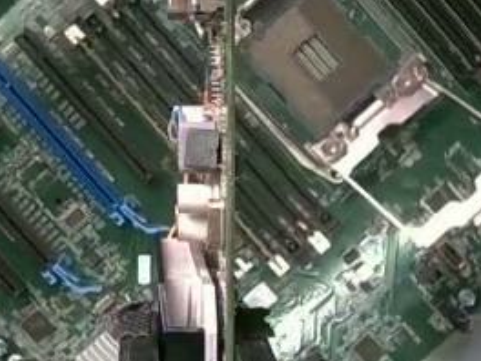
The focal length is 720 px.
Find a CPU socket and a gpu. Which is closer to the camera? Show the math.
CPU socket: pixel (317, 57), depth: about 33.8 cm
Gpu: pixel (194, 223), depth: about 15.7 cm
Comparison: 15.7 < 33.8
Answer: gpu
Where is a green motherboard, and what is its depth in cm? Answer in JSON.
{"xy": [28, 223], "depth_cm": 33.7}
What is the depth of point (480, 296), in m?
0.34
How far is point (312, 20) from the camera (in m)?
0.34
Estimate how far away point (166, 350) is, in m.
0.14
